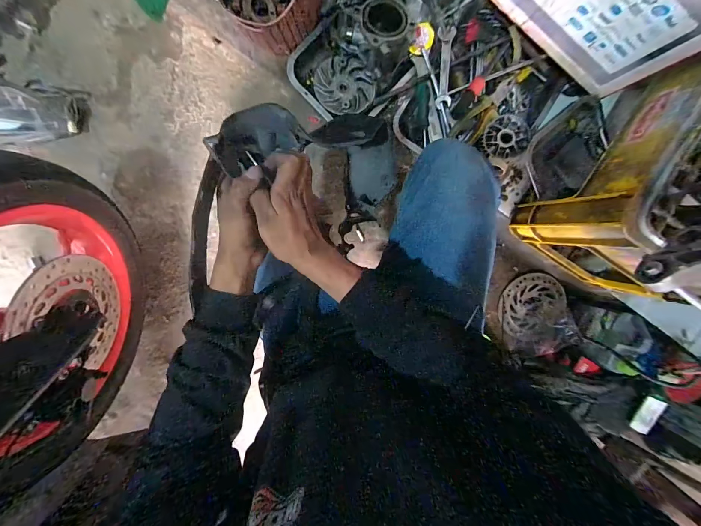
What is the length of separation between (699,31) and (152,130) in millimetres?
989

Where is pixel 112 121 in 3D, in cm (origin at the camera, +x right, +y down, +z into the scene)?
(-54.4, -32.5, 68.7)

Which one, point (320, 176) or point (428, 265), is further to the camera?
point (320, 176)

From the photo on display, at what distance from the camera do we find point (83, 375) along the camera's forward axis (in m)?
0.486

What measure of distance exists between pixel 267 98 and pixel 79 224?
1.563 ft

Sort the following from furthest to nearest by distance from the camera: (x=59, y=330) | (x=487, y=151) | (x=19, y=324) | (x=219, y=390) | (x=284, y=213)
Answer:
(x=487, y=151) → (x=59, y=330) → (x=19, y=324) → (x=219, y=390) → (x=284, y=213)

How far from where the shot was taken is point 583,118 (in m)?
0.578

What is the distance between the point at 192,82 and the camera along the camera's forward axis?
695 millimetres

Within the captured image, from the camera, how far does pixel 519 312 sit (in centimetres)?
81.6

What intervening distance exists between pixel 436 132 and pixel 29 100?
0.828 m

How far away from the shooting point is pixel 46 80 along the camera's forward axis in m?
0.670

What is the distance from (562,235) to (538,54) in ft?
1.119

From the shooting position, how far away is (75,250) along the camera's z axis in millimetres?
553

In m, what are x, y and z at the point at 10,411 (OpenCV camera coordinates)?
(-0.421, 0.184, 0.372)

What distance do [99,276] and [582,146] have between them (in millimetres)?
954

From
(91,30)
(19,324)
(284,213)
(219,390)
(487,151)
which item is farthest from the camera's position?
(91,30)

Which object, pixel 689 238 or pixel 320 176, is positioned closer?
pixel 689 238

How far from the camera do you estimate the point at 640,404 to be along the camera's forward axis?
25.92 inches

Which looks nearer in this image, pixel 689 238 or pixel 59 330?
pixel 689 238

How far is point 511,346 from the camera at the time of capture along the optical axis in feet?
2.660

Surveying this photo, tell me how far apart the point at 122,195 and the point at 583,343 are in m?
1.167

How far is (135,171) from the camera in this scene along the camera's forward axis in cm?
72.1

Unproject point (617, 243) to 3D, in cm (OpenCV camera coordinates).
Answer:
(40.2, -3.0, 45.0)
